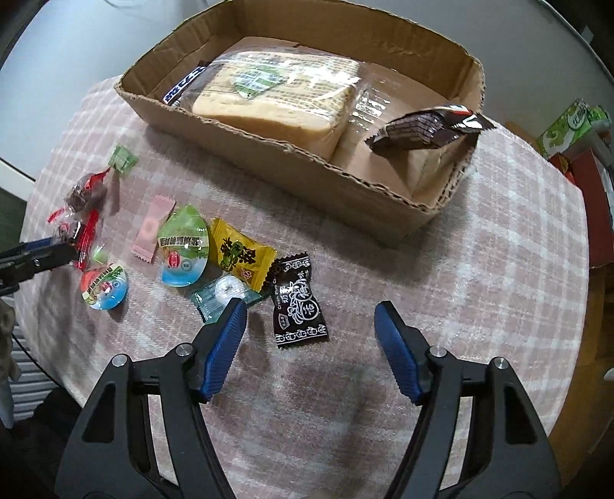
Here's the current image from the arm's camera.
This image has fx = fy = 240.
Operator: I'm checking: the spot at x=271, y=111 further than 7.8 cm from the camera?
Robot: Yes.
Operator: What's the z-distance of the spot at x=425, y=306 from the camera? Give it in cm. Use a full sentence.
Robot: In this image, the depth of the spot at x=425, y=306 is roughly 12.9 cm.
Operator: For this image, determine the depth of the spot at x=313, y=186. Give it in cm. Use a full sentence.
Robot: The z-distance from the camera to the spot at x=313, y=186 is 10.9 cm.
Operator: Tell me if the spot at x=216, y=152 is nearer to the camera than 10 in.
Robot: Yes.
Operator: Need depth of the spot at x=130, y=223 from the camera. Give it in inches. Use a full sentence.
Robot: The camera sees the spot at x=130, y=223 at a depth of 6.0 in.
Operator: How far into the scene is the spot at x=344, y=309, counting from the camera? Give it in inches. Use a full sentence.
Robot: The camera sees the spot at x=344, y=309 at a depth of 5.2 in.
